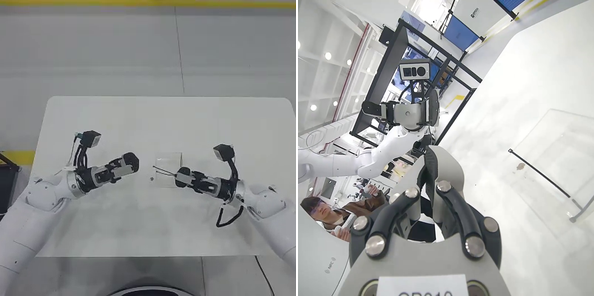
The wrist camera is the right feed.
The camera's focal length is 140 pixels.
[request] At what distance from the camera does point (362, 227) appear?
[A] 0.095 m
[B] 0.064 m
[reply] B
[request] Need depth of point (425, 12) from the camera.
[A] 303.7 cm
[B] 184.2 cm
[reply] A
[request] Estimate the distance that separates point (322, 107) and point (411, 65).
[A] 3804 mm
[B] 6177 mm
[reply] A
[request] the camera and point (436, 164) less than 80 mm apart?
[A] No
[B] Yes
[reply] A
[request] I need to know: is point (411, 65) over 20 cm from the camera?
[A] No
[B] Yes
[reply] B
